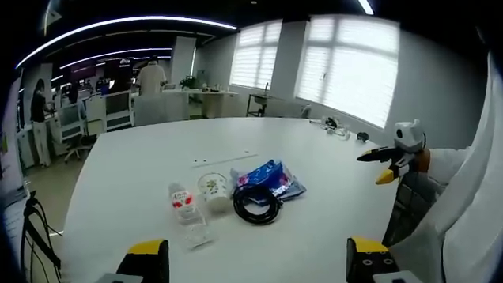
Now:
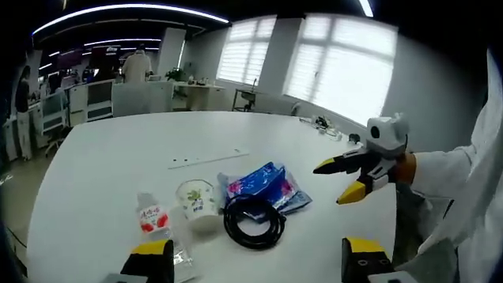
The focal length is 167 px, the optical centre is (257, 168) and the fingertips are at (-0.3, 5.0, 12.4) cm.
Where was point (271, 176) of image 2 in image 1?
[271, 171]
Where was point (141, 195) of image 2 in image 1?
[170, 185]
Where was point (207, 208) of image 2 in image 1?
[221, 192]
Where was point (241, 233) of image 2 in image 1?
[246, 212]
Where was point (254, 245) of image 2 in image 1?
[257, 221]
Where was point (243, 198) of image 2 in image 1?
[249, 186]
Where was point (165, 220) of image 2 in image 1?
[191, 200]
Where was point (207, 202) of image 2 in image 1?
[221, 188]
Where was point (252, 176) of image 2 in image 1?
[257, 171]
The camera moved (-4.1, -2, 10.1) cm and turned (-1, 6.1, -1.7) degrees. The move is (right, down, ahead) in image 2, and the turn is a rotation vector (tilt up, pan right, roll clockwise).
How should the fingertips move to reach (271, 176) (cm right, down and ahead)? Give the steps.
Match in image 1: (271, 171)
Lens distortion: small
With the camera's turn undone = (271, 171) rotated by (1, -6.1, 1.7) degrees = (253, 168)
Shift in x = 253 - 271 = -18 px
Pixels from centre = 253 - 257 = -4 px
Depth = (focal length · move right - pixels from centre · move ahead) / shift = (167 · (-4.1) - (-4) · 10.1) / (-18) = (-684.7 - (-40.4)) / (-18) = -644.3 / (-18) = 35.8 cm
Right of the camera = (x - centre x) · depth / focal length = (271 - 257) · 35.8 / 167 = 3.0 cm
Down from the camera = (y - centre y) · depth / focal length = (176 - 168) · 35.8 / 167 = 1.7 cm
From the fingertips = (right, down, depth) - fingertips = (3.0, 1.7, 35.8) - (-0.3, 5.0, 12.4) = (3.3, -3.3, 23.4) cm
Between the fingers? no
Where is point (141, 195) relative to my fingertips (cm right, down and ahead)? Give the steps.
Match in image 1: (170, 185)
Lens distortion: too large to triangulate
Depth by eye ≈ 24.6 cm
Right of the camera ≈ -21.1 cm
Down from the camera ≈ 4.9 cm
From the fingertips = (right, down, depth) - fingertips = (-21.1, 4.9, 24.6) - (-0.3, 5.0, 12.4) = (-20.8, -0.1, 12.2) cm
Between the fingers? no
